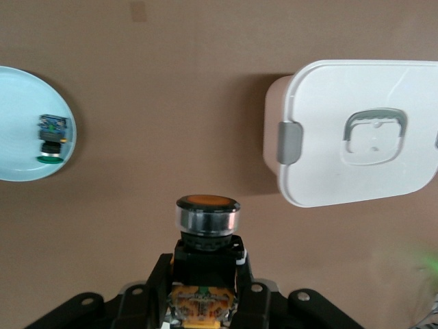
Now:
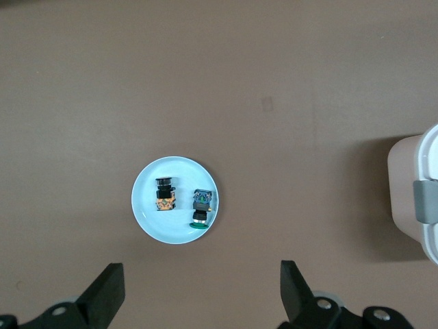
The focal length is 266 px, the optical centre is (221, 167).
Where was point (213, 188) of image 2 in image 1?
[68, 115]
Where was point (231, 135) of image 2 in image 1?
[91, 47]
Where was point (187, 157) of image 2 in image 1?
[28, 70]
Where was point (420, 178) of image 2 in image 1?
[284, 120]
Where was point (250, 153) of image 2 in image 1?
[117, 75]
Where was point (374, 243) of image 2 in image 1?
[244, 179]
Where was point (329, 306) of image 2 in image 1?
on the gripper
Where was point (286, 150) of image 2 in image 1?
[161, 75]
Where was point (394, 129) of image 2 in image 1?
[276, 66]
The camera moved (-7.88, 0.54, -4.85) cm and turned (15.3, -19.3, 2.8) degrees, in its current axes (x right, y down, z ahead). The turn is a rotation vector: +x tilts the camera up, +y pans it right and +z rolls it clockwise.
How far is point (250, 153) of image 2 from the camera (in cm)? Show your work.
Same point in image 1: (117, 75)
Lens distortion: small
Corrected for the turn = (117, 75) rotated by (-15.3, 19.3, -2.8) degrees = (212, 156)
Parallax in x = 212 − 250 = -38 px
Pixels from centre = 212 − 221 = -9 px
Depth = (focal length × move right − pixels from centre × move ahead) / parallax = (266 × (-7.88) − (-9) × (-4.85)) / (-38) = (-2096.08 − 43.65) / (-38) = -2139.73 / (-38) = 56.3 cm
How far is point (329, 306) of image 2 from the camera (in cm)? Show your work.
Same point in image 1: it moves with the camera, so can't triangulate
Estimated depth ≈ 10.2 cm
